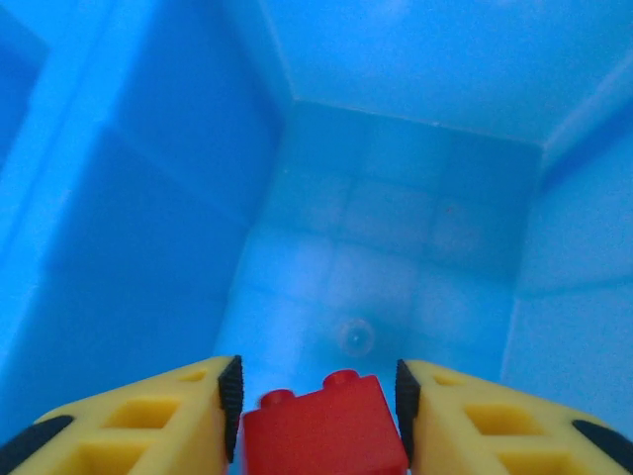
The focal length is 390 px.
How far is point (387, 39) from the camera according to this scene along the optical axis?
0.158 m

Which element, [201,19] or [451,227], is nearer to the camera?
[201,19]

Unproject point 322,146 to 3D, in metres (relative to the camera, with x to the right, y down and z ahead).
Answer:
(0.004, -0.046, 0.198)

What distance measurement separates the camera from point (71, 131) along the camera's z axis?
0.100 meters

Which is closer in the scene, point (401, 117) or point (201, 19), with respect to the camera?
point (201, 19)

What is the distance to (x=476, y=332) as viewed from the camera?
0.168 metres

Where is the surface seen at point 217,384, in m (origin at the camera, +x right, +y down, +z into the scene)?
(-0.019, 0.029, 0.076)

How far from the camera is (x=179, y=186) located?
139 millimetres

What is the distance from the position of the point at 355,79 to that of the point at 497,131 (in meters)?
0.071

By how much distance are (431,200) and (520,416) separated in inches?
5.03

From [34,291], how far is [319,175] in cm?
13.2

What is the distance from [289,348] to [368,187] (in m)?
0.086

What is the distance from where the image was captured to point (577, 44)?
0.133 meters

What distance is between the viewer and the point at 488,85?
0.165 m

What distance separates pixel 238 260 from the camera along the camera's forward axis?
0.193 metres

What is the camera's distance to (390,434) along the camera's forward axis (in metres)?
0.078

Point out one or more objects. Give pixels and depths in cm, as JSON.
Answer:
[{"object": "red brick", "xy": [326, 430], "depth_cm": 8.0}]

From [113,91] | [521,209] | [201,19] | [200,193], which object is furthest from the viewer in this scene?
[521,209]
